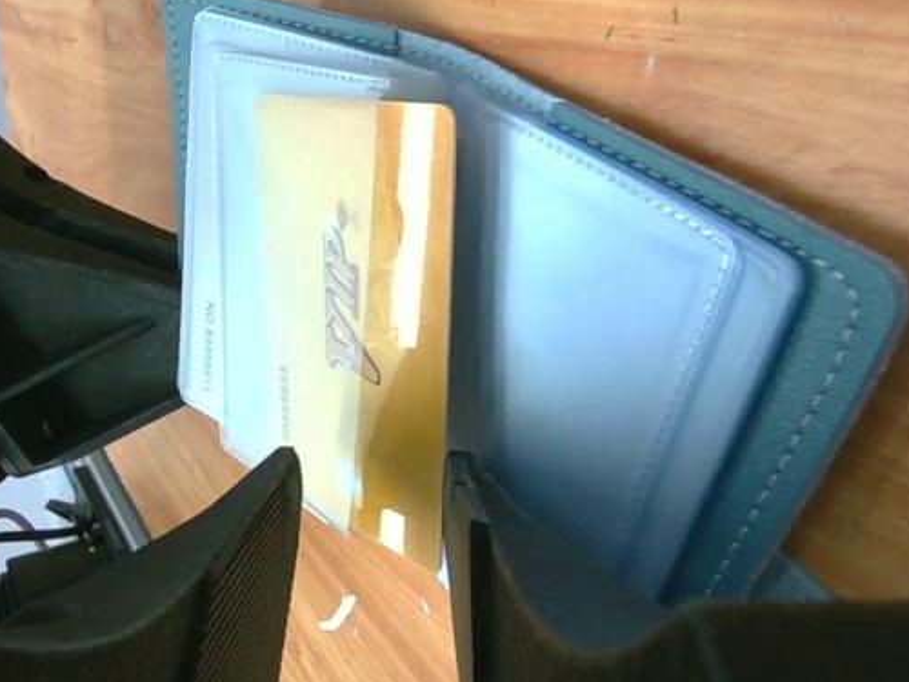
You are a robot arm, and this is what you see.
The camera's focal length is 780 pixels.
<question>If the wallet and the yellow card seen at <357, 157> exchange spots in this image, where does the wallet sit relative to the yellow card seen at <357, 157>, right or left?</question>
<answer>left</answer>
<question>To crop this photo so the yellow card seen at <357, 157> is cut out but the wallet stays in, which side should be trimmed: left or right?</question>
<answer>left</answer>
